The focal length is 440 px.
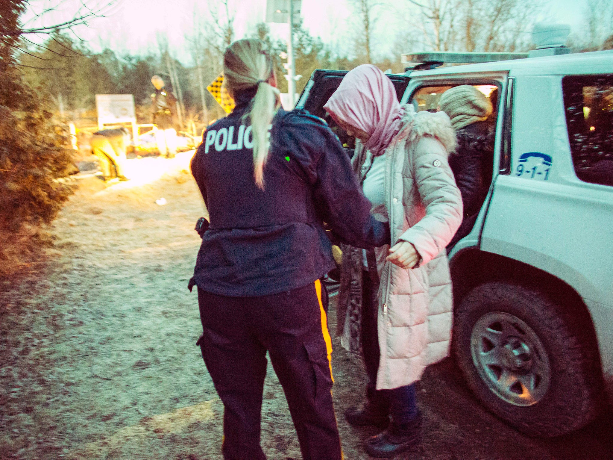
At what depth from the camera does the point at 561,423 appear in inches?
88.0

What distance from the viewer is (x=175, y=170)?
1058cm

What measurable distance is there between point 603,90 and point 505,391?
167 centimetres

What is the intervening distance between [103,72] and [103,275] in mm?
26224

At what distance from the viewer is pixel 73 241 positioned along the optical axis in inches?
234

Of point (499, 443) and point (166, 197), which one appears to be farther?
point (166, 197)

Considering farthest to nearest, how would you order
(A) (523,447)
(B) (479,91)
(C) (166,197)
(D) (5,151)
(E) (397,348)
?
1. (C) (166,197)
2. (D) (5,151)
3. (B) (479,91)
4. (A) (523,447)
5. (E) (397,348)

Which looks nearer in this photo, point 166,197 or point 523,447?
point 523,447

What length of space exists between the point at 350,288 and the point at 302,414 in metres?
0.84

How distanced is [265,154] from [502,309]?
1790mm

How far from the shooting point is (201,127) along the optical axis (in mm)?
22078

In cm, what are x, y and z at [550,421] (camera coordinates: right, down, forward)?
(127, 99, 228)

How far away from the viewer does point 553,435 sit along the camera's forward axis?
7.57ft

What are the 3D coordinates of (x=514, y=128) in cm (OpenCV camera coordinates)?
(116, -57, 246)

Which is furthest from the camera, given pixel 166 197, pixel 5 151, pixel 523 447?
pixel 166 197

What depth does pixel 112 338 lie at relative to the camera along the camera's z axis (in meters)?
3.64

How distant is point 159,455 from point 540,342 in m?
2.12

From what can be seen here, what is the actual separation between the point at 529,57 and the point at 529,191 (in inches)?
42.4

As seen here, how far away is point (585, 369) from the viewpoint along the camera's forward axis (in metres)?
2.14

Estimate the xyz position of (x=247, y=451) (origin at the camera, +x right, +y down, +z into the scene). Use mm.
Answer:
(-223, 836, 1657)

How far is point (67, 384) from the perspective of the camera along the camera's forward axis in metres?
2.99

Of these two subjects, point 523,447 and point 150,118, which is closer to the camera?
point 523,447

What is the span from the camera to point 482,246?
255cm
